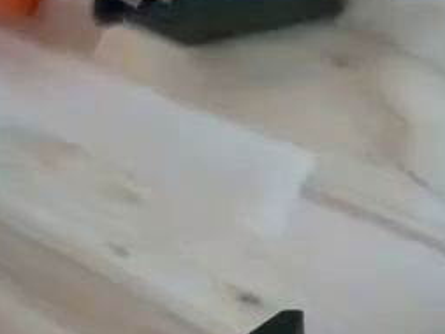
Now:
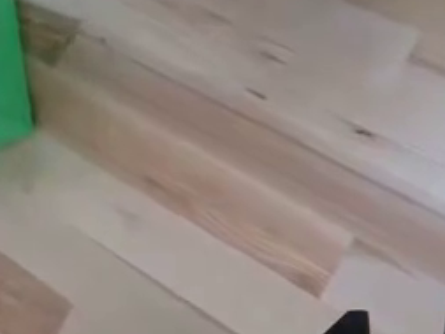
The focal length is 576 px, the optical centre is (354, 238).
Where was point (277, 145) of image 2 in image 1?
[143, 319]
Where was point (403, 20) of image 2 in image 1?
[294, 138]
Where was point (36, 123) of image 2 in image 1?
out of view
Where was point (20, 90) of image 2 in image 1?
out of view
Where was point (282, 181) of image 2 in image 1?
out of view
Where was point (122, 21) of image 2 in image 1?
out of view
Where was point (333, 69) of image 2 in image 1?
[209, 211]
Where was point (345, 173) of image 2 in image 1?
out of view
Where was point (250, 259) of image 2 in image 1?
out of view
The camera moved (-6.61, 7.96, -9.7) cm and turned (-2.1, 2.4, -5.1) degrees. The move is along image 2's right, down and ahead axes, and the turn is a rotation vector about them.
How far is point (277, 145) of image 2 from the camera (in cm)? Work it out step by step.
Same point in image 1: (143, 319)
Lens distortion: small
With the camera's turn undone = (143, 319) rotated by (2.1, -2.4, 5.1) degrees = (111, 278)
Shift in x = 111 - 277 = -166 px
Pixels from centre = 111 - 354 = -243 px
Depth = (focal length × move right - pixels from centre × move ahead) / shift = (576 × (-6.61) - (-243) × (-9.7)) / (-166) = (-3807.36 - 2357.1) / (-166) = -6164.46 / (-166) = 37.1 cm
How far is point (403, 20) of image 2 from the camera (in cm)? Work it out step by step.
Same point in image 1: (294, 138)
Lens distortion: small
With the camera's turn undone = (294, 138) rotated by (2.1, -2.4, 5.1) degrees = (279, 109)
Shift in x = 279 - 403 = -124 px
Pixels from centre = 279 - 354 = -75 px
Depth = (focal length × move right - pixels from centre × move ahead) / shift = (576 × (-6.61) - (-75) × (-9.7)) / (-124) = (-3807.36 - 727.5) / (-124) = -4534.86 / (-124) = 36.6 cm
